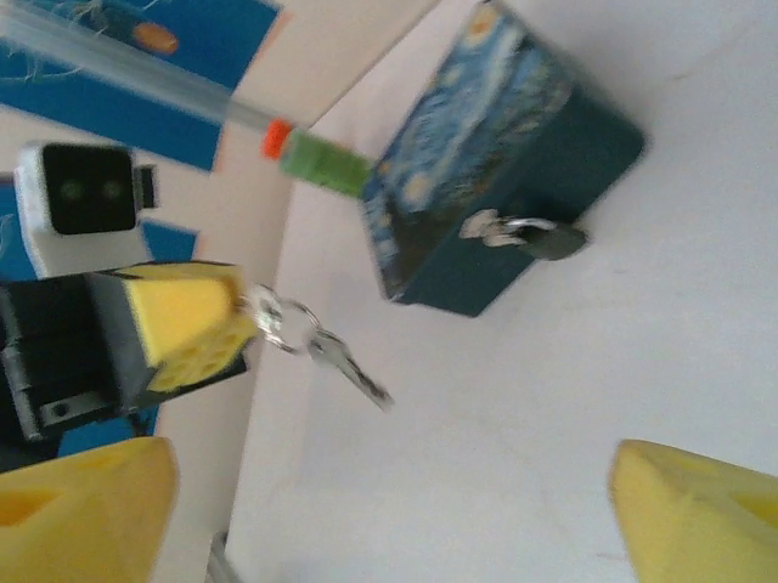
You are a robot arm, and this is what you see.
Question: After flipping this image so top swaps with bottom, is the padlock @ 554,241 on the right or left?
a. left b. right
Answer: b

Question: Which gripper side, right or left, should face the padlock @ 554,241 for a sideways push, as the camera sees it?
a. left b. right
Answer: b

